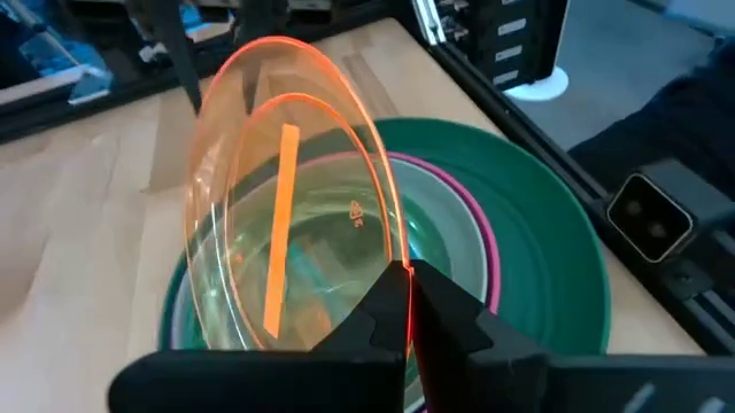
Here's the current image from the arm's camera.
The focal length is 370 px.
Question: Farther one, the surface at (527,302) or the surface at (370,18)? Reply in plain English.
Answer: The surface at (370,18) is the more distant one.

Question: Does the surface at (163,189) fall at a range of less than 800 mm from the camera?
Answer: yes

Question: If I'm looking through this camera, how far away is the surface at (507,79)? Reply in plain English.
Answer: Depth: 623 mm.

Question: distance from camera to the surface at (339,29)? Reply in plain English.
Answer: It's roughly 498 mm from the lens.

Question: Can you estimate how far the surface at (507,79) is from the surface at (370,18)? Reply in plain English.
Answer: It comes to 263 mm.

